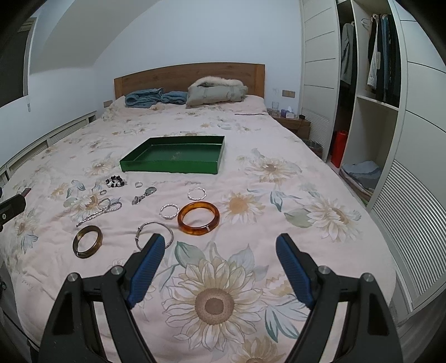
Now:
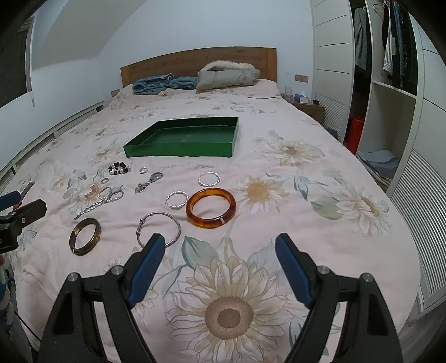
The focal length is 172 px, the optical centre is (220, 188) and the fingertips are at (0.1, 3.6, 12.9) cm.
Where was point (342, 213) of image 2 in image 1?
[313, 222]
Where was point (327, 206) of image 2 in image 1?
[299, 216]
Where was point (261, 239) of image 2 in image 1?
[240, 244]
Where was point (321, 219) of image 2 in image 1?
[293, 227]
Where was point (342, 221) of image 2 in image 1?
[312, 228]
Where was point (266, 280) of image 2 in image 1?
[243, 276]
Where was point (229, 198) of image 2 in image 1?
[214, 210]
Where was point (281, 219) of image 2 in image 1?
[257, 227]
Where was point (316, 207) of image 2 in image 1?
[289, 217]
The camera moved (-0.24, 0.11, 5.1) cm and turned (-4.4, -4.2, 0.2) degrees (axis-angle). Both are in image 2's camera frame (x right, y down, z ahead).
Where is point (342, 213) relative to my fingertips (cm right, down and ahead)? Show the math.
Same point in image 1: (313, 222)
Lens distortion: too large to triangulate
Estimated depth ≈ 21.8 cm
Right of the camera ≈ 19.2 cm
Down from the camera ≈ 4.0 cm
Offset = (right, down, depth) - fingertips = (19.2, 4.0, 21.8) - (0.1, 3.6, 12.9) = (19.1, 0.4, 8.9) cm
Between the fingers? no
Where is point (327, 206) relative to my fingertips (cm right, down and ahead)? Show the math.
Same point in image 1: (299, 216)
Lens distortion: too large to triangulate
Estimated depth ≈ 23.4 cm
Right of the camera ≈ 16.9 cm
Down from the camera ≈ 2.9 cm
Offset = (right, down, depth) - fingertips = (16.9, 2.9, 23.4) - (0.1, 3.6, 12.9) = (16.8, -0.7, 10.5) cm
Between the fingers? no
